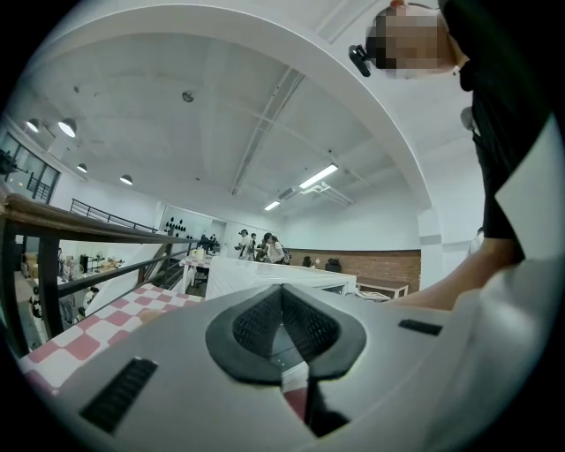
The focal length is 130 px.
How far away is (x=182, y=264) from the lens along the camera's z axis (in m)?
1.594

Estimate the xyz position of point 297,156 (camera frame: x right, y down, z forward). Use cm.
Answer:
(44.0, -165.9, 318.4)

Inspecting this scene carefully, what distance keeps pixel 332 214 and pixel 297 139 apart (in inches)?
103.65

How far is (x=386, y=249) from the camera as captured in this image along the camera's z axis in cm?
252.3

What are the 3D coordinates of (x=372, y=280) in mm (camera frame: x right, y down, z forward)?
(1999, 1286, 2446)

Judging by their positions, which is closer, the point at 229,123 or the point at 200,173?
the point at 229,123

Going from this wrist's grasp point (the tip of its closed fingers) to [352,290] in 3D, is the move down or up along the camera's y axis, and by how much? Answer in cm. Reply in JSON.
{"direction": "down", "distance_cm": 18.1}

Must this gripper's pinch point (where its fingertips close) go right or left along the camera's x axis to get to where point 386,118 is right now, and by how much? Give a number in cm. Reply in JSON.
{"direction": "right", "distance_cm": 83.5}

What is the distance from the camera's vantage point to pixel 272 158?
3.414 m

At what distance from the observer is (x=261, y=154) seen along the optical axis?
3.280 meters

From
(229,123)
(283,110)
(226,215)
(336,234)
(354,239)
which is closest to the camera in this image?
(283,110)

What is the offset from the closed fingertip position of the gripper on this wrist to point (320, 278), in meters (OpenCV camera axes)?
(0.087, 0.081, 0.183)

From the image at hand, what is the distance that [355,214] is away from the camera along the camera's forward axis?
347.2 cm

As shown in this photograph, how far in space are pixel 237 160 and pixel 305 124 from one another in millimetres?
2363

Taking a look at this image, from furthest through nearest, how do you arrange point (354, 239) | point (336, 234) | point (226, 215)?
point (226, 215) → point (336, 234) → point (354, 239)

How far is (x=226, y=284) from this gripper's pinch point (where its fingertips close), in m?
0.177

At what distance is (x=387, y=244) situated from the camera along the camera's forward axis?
2.507m

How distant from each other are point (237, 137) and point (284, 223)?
4.668 m

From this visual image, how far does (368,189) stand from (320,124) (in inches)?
86.01

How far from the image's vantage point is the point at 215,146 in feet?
10.492

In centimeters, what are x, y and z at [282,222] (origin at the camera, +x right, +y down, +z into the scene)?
(6.9, 6.0, 672.7)

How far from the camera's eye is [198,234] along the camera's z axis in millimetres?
5629

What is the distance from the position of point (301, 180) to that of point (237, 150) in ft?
7.094

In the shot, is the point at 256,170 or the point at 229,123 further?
the point at 256,170

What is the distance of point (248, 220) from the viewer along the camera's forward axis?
19.998 feet

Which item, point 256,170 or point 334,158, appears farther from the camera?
point 256,170

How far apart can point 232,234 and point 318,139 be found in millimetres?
5040
